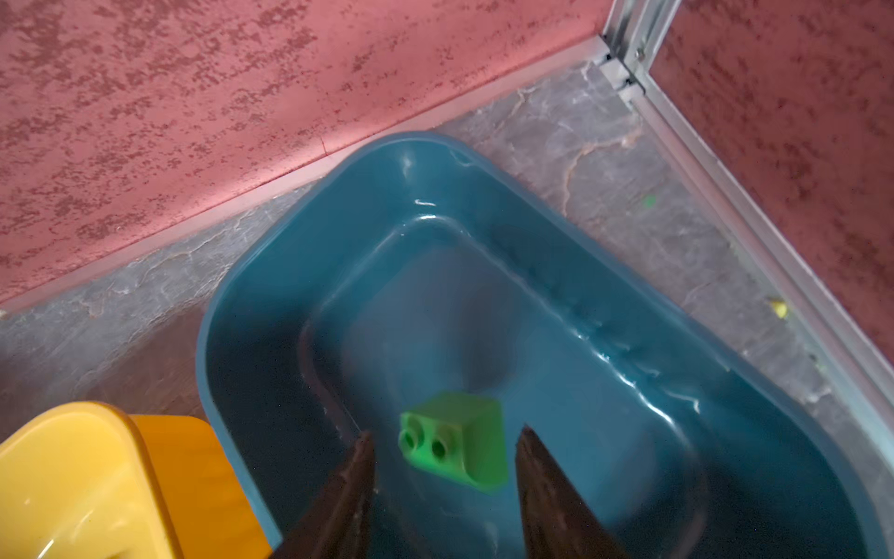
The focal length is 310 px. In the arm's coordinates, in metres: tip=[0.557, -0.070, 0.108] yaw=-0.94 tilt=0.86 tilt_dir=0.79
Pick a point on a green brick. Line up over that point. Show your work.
Green brick: pixel (451, 443)
Spot straight below the gripper: (450, 441)
Gap right in the image ~ 0.001 m
Gap up in the image ~ -0.001 m
Image right, in the arm's axes = (cos(yaw), sin(yaw)) = (cos(-0.94), sin(-0.94)) = (0.590, -0.808)
Image up, in the arm's axes = (-sin(yaw), cos(yaw)) = (0.808, 0.590)
Move = gap right * image right + gap up * image up = 0.001 * (0.590, -0.808) + (-0.001) * (0.808, 0.590) = (0.000, -0.001) m
Target = tip + move = (0.557, -0.070) + (0.000, -0.001) = (0.557, -0.071) m
Length of the move = sqrt(0.000**2 + (-0.001)**2) = 0.001 m
Lined up to begin with (within 0.02 m)? 0.001 < 0.02, so yes
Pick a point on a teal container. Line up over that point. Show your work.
Teal container: pixel (420, 284)
Spot straight below the gripper: (450, 441)
Gap right in the image ~ -0.027 m
Gap up in the image ~ 0.079 m
Image right, in the arm's axes = (cos(yaw), sin(yaw)) = (cos(-0.94), sin(-0.94)) = (0.590, -0.808)
Image up, in the arm's axes = (-sin(yaw), cos(yaw)) = (0.808, 0.590)
Move = gap right * image right + gap up * image up = -0.027 * (0.590, -0.808) + 0.079 * (0.808, 0.590) = (0.048, 0.068) m
Target = tip + move = (0.557, -0.070) + (0.048, 0.068) = (0.605, -0.002) m
Length of the move = sqrt(0.048**2 + 0.068**2) = 0.083 m
Lined up to begin with (within 0.02 m)? 0.083 >= 0.02, so no
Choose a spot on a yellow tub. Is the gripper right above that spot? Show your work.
Yellow tub: pixel (116, 484)
Spot straight below the gripper: (450, 441)
Gap right in the image ~ -0.217 m
Gap up in the image ~ -0.029 m
Image right, in the arm's axes = (cos(yaw), sin(yaw)) = (cos(-0.94), sin(-0.94)) = (0.590, -0.808)
Image up, in the arm's axes = (-sin(yaw), cos(yaw)) = (0.808, 0.590)
Move = gap right * image right + gap up * image up = -0.217 * (0.590, -0.808) + (-0.029) * (0.808, 0.590) = (-0.151, 0.158) m
Target = tip + move = (0.557, -0.070) + (-0.151, 0.158) = (0.406, 0.088) m
Length of the move = sqrt((-0.151)**2 + 0.158**2) = 0.219 m
Lined up (within 0.02 m)? 0.219 >= 0.02, so no
